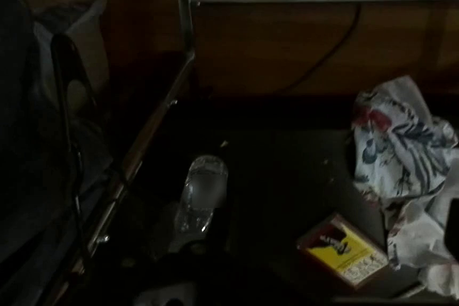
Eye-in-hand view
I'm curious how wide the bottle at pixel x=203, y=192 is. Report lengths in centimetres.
About 6.3 centimetres.
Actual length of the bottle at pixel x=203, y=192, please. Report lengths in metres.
It's about 0.138 metres long.
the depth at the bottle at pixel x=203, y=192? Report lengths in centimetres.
Approximately 63.1 centimetres.
